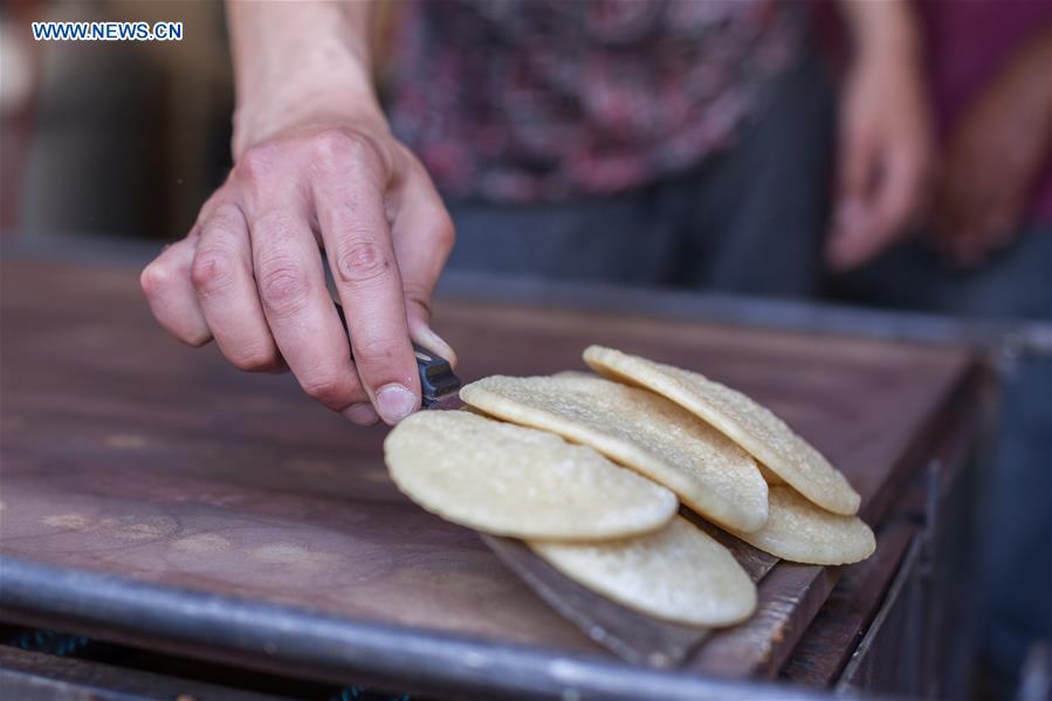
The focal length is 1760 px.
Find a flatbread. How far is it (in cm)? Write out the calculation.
Position in the image: (635, 439)
Endpoints: (479, 380), (764, 495)
Apparent size = √((764 − 479)² + (495 − 380)²) = 307 px
True size ≈ 10.0 cm
Distance from the camera = focal length × true size / apparent size = 1760 × 10.0 / 307 = 57.3 cm
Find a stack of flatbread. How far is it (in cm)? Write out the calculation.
Position in the image: (633, 480)
Endpoints: (391, 434), (872, 533)
Apparent size = √((872 − 391)² + (533 − 434)²) = 491 px
True size ≈ 15.2 cm
Distance from the camera = focal length × true size / apparent size = 1760 × 15.2 / 491 = 54.5 cm
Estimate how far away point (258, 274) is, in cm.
60.6
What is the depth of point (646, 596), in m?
0.509
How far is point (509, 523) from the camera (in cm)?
51.3
